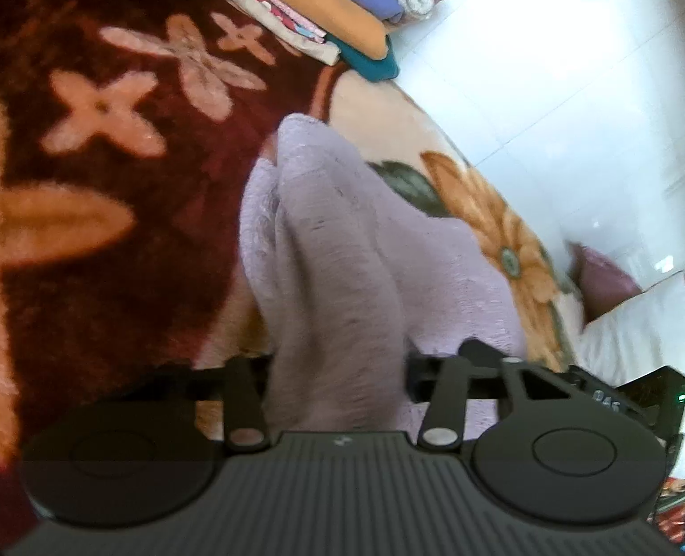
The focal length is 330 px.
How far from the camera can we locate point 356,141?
1.273 ft

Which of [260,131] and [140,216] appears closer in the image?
[140,216]

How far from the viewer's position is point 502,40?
51.5cm

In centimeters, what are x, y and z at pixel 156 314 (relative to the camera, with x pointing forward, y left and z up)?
(13.0, 8.3, -1.7)

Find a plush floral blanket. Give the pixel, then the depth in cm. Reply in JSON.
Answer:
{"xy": [94, 255], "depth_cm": 11.8}

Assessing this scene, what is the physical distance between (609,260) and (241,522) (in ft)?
3.502

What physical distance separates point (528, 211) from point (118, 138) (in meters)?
0.979

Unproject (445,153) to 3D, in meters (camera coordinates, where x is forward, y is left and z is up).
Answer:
(0.548, -0.187, 0.225)

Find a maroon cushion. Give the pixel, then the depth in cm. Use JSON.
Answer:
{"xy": [606, 277], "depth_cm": 75.0}

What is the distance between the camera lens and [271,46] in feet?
1.113

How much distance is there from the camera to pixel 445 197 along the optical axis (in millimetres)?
497

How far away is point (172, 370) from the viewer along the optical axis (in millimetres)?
87

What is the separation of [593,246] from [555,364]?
669mm

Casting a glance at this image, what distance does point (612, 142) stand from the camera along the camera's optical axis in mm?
608

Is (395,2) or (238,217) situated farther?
(395,2)

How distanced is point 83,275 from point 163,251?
4.5 centimetres

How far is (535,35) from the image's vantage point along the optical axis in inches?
18.88

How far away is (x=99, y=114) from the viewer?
144 millimetres

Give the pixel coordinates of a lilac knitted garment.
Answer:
[340, 255]

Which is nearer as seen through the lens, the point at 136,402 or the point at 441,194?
the point at 136,402
